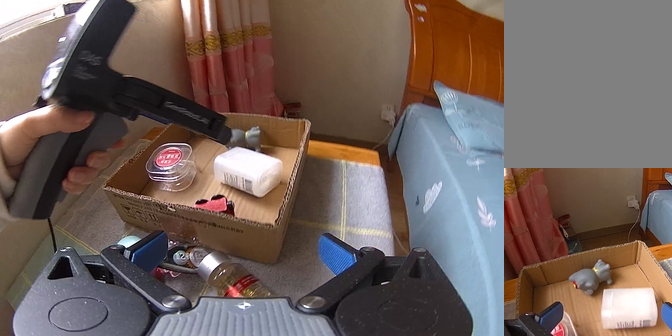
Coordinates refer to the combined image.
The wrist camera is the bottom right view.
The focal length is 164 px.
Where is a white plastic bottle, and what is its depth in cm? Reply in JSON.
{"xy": [629, 307], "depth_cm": 23.8}
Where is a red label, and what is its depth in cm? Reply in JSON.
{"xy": [559, 332], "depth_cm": 20.9}
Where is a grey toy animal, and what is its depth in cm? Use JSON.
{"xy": [590, 279], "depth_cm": 28.8}
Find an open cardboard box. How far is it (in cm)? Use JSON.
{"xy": [641, 254], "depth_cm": 34.3}
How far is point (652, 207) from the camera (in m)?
1.090
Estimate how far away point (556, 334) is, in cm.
20.7
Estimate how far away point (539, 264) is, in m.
0.291
